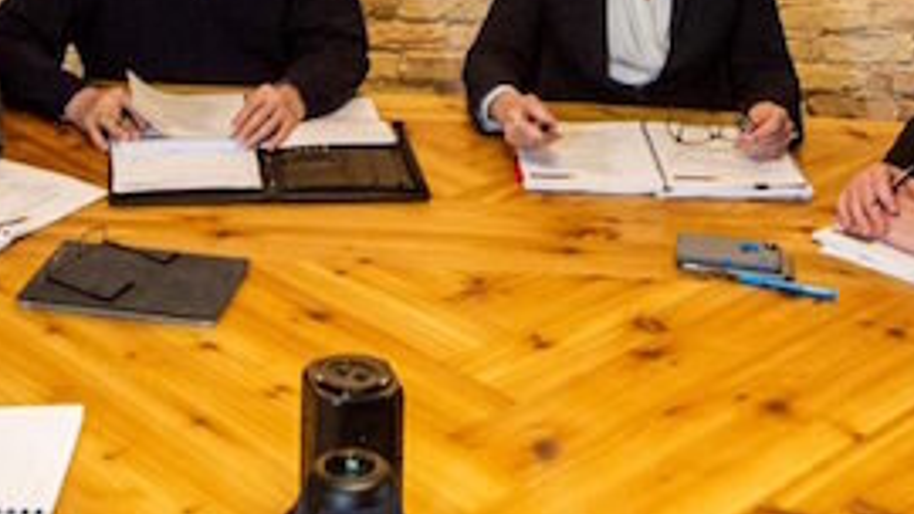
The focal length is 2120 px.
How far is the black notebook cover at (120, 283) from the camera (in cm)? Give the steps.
Opposite edges: (36, 270), (237, 294)
Real size parallel to the image plane ≈ 27.4 cm
Size in the image = sqrt((237 - 36)^2 + (294 - 270)^2) = 202 px
Distance = focal length * real size / size in the image = 2120 * 27.4 / 202 = 287.6 cm
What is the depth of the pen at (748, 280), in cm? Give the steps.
Opposite edges: (681, 261), (837, 296)
Real size parallel to the image plane ≈ 22.3 cm
Size in the image = sqrt((837 - 681)^2 + (296 - 261)^2) = 160 px
Distance = focal length * real size / size in the image = 2120 * 22.3 / 160 = 295.5 cm
